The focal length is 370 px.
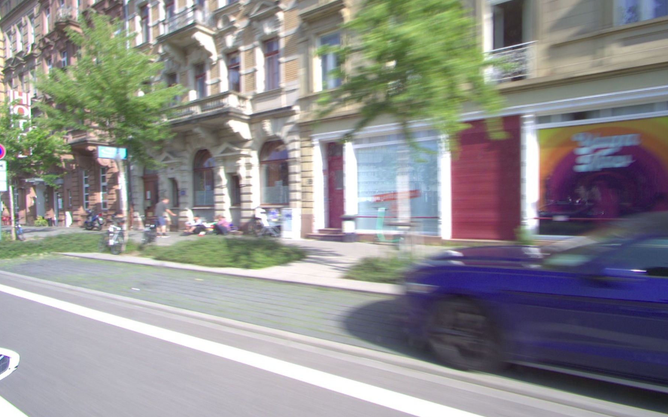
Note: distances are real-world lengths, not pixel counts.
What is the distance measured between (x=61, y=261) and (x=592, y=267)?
1276 cm

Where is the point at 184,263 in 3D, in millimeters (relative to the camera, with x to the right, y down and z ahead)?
(-3744, 1315, 9243)

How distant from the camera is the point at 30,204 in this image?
29067mm

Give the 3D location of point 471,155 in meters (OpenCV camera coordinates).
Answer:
(4.06, -1.50, 10.73)

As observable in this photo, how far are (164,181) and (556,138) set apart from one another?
17411mm

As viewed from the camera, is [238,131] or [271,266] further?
[238,131]

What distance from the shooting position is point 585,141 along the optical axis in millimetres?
9249

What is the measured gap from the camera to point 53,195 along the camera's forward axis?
27.5 meters

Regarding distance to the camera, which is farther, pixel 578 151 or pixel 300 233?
pixel 300 233

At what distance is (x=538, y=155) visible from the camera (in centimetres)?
984

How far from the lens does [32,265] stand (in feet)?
32.8

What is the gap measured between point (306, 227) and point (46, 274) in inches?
306

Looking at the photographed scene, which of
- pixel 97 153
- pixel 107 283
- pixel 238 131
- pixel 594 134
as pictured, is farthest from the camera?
pixel 97 153

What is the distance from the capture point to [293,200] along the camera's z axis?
566 inches

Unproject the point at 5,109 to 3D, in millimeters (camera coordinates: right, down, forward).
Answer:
(-15404, -4455, 17575)

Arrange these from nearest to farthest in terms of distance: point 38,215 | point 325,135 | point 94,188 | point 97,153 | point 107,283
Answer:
point 107,283, point 325,135, point 97,153, point 94,188, point 38,215

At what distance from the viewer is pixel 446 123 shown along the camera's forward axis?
7000mm

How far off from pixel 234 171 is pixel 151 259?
6.81 meters

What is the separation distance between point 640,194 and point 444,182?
15.5 ft

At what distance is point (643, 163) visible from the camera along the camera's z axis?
8626 mm

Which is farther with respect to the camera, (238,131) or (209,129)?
(209,129)

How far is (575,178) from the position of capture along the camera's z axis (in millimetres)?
9403

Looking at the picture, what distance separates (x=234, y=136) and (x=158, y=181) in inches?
326
